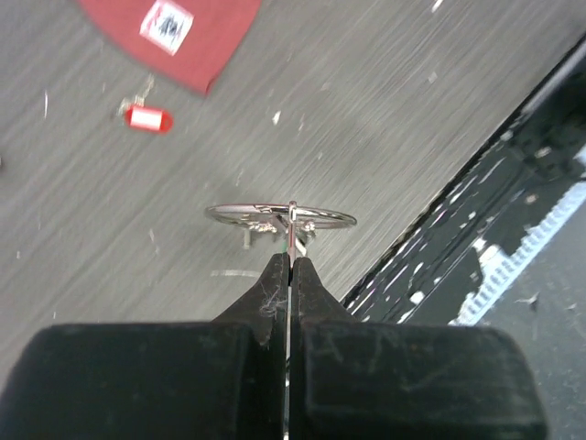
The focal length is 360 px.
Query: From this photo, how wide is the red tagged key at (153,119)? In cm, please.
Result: Roughly 2.5 cm.
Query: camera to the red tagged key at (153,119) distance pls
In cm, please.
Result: It's about 37.6 cm away.
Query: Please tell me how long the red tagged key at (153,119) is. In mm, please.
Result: Maybe 50 mm.
